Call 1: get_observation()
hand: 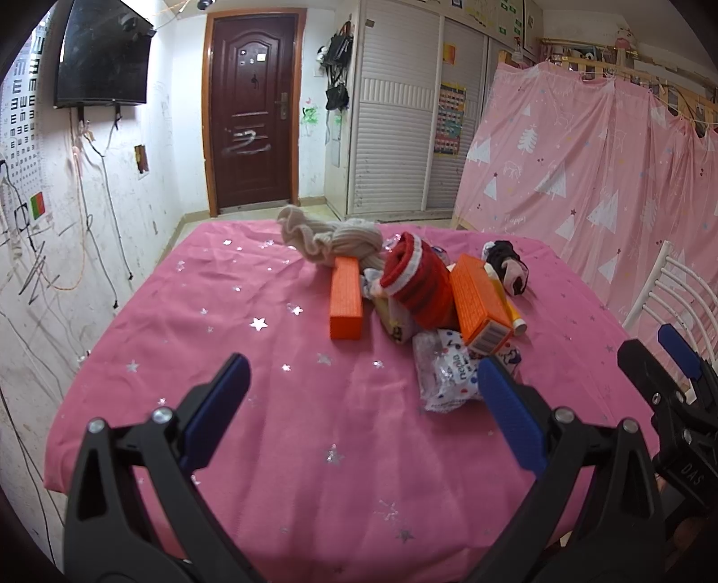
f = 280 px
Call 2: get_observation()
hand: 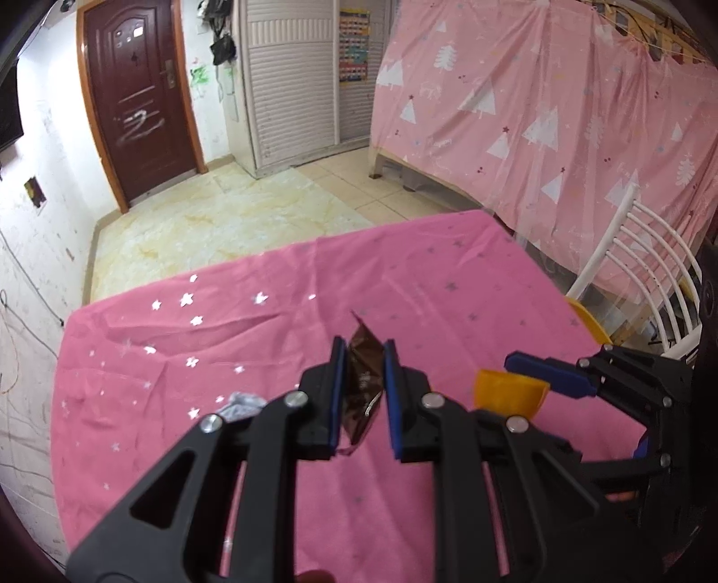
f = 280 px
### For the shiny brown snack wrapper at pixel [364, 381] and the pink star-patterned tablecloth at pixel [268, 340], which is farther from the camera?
The pink star-patterned tablecloth.

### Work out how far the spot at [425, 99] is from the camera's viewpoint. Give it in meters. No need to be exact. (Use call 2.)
About 1.30 meters.

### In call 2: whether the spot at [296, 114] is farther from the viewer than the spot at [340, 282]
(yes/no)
Yes.

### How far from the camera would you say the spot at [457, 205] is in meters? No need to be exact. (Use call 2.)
About 1.55 meters.

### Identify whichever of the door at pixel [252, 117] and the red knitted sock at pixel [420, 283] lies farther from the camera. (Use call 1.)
The door.

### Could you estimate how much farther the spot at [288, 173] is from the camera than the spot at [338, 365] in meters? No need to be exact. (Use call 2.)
About 1.88 meters.

